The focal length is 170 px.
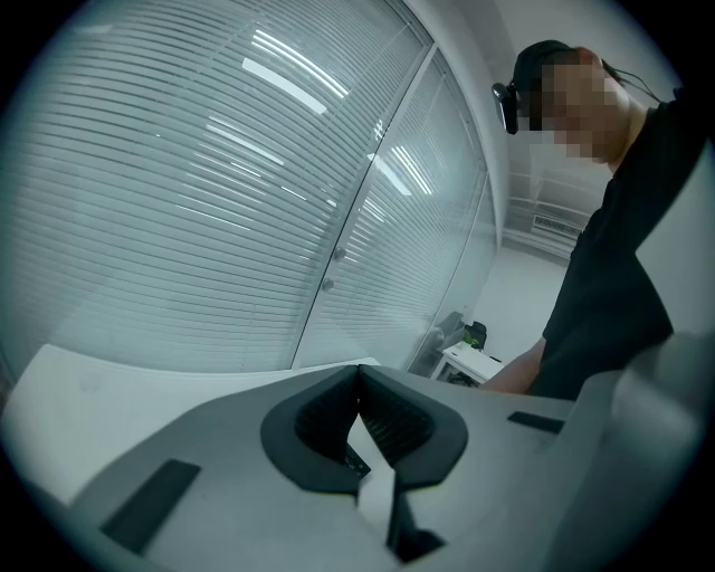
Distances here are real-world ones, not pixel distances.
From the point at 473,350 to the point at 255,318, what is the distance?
2.25 m

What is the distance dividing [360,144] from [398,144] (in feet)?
0.62

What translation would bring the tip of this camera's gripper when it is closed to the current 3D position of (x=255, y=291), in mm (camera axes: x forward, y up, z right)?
(278, 42, -272)

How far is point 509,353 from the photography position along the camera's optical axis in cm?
228.6

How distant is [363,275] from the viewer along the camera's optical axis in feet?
2.05

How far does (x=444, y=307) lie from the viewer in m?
1.40

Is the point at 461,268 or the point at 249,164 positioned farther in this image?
the point at 461,268

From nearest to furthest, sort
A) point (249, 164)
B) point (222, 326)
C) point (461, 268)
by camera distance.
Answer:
point (249, 164), point (222, 326), point (461, 268)

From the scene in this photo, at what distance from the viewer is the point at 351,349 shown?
746 mm

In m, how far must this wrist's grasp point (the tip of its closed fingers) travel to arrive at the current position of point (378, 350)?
0.87

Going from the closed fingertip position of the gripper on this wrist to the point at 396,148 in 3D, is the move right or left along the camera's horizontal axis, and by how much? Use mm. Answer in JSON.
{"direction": "right", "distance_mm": 125}

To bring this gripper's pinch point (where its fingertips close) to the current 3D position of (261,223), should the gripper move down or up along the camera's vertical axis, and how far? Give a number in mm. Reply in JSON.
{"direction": "up", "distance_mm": 198}

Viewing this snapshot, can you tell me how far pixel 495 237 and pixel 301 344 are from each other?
2907 mm

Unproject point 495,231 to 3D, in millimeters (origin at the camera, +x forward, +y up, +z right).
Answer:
(1963, 782, 1946)

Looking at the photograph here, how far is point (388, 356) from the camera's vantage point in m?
1.03

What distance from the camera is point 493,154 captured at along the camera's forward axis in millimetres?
1075

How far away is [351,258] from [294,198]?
0.26 meters

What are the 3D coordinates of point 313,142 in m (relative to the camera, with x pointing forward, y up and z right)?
(0.341, 0.364, -0.116)

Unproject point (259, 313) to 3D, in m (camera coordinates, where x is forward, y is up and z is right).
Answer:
(0.413, -0.073, -0.269)

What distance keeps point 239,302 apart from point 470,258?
1.82 m

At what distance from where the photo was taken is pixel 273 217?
1.169ft

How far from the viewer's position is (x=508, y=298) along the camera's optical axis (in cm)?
244.4

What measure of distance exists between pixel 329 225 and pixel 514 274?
11.531 feet

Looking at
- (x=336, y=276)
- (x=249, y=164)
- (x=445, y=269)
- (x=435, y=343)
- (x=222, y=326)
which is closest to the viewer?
(x=249, y=164)

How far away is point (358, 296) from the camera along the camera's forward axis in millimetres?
649

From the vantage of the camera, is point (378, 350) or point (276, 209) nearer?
point (276, 209)

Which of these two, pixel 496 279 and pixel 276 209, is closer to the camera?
pixel 276 209
